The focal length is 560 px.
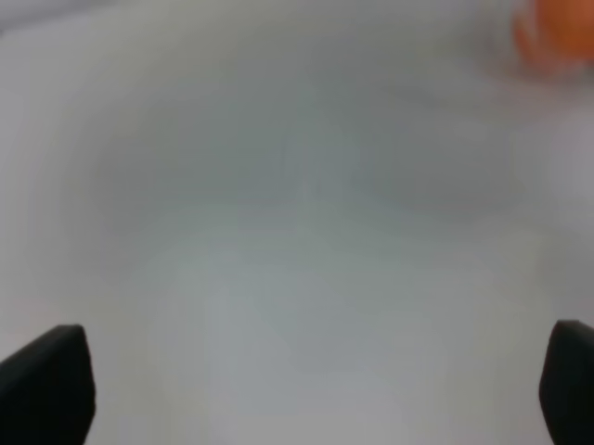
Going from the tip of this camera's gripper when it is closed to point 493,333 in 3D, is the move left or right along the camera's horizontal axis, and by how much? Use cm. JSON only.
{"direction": "right", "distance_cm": 14.0}

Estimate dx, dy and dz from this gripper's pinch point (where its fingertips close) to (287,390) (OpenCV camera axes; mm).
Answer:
(-15, 95, 303)

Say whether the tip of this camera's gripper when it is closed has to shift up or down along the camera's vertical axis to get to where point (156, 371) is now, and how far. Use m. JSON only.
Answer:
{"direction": "down", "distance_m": 0.084}

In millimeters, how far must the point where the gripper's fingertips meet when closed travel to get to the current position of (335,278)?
331

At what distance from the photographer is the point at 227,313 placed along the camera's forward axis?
0.45 meters

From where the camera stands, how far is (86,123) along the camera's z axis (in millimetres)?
526

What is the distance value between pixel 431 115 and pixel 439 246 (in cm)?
11.9

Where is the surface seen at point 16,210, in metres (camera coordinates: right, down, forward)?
(-0.249, -0.013, 0.496)

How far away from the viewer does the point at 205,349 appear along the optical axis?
444 mm

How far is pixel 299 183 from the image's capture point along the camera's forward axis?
48.2 centimetres

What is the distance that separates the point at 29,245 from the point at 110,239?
0.07 m

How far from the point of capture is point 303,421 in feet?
1.37

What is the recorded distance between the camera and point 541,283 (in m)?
0.44

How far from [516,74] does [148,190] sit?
340mm

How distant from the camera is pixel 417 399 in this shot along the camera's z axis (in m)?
0.41

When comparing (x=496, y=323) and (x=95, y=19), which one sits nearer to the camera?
(x=496, y=323)

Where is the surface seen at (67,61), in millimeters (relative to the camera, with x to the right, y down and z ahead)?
(-234, -164, 566)

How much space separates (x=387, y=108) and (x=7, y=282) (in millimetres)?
356

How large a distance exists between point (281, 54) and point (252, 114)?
0.241 feet

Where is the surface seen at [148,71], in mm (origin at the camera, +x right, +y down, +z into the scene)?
(-149, -149, 549)

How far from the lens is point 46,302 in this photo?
0.47 metres

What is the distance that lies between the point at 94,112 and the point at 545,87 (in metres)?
0.41

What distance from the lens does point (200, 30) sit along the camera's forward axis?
0.58m
